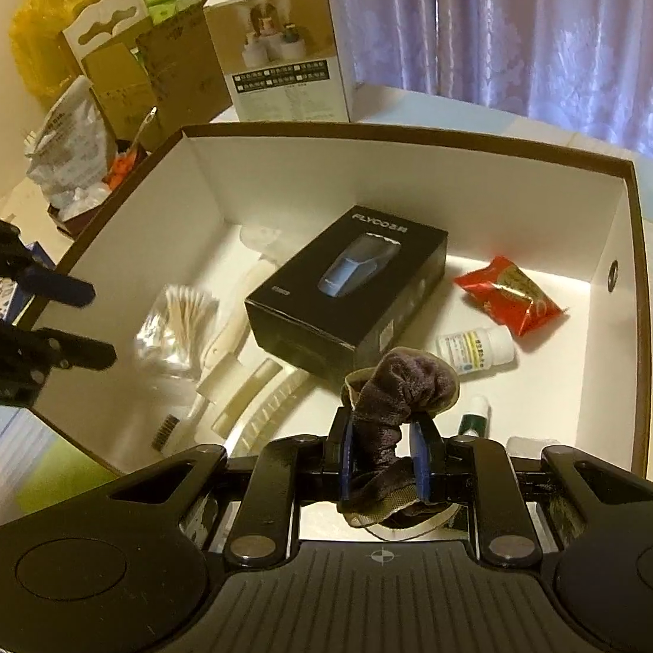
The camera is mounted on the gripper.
For a two-finger grasp, how wide is the box at pixel (338, 303)? -> 8.7 cm
Next, the distance between the pill bottle at pixel (472, 351) and the box at pixel (338, 303). -> 8.8 cm
longest dimension the box at pixel (338, 303) -> 13.6 cm
Could you estimate how far the pill bottle at pixel (472, 351) is from the camera? -> 27.1 cm
